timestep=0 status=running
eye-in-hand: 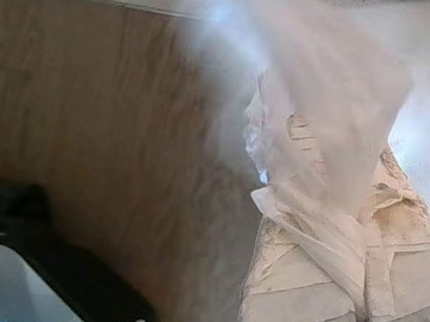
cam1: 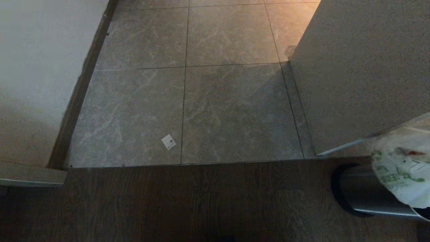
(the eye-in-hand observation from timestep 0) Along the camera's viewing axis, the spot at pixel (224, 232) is 0.773 m out.
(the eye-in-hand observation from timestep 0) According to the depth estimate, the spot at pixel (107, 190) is 0.795 m from the camera.
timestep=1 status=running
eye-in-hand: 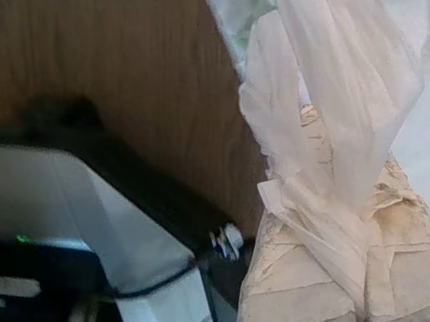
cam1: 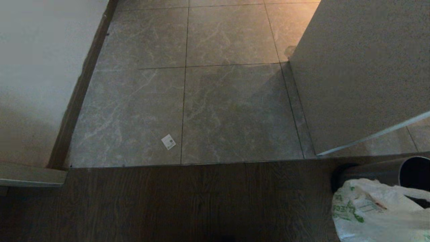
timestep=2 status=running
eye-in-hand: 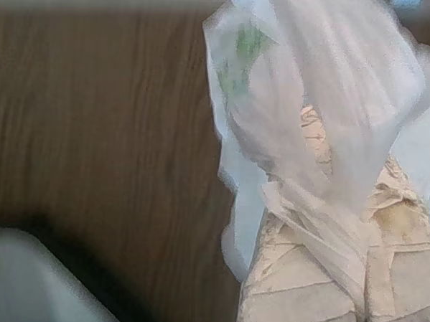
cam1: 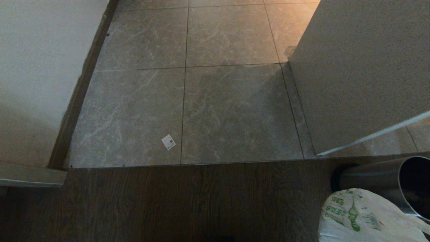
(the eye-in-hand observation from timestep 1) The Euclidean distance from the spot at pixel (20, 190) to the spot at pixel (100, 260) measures 0.101 m.
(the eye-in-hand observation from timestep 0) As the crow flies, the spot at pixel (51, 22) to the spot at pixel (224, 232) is 0.431 m.
